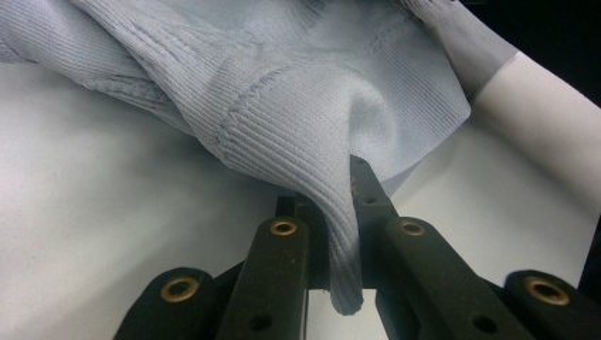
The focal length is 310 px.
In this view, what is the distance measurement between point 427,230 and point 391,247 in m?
0.011

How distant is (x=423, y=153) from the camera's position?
0.164 metres

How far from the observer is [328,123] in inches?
3.46

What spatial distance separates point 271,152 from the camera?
8.3 centimetres

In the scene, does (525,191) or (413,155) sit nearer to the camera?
(413,155)

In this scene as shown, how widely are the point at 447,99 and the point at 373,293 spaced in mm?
113

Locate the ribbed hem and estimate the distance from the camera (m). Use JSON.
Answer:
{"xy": [284, 133], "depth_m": 0.083}

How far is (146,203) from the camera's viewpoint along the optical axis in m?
0.121

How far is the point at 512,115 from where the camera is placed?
222 millimetres

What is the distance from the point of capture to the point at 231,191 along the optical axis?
13.4 cm

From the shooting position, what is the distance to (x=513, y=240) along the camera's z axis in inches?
6.76

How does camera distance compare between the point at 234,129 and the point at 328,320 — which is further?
the point at 328,320

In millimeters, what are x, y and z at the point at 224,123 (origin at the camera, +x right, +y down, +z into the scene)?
(-21, -13, 85)

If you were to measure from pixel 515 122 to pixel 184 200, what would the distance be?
0.746 feet

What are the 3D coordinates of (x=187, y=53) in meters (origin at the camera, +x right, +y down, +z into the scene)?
(-0.035, -0.036, 0.094)

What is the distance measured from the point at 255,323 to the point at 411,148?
13.7 centimetres

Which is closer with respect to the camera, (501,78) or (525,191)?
(525,191)

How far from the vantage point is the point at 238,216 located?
130 millimetres
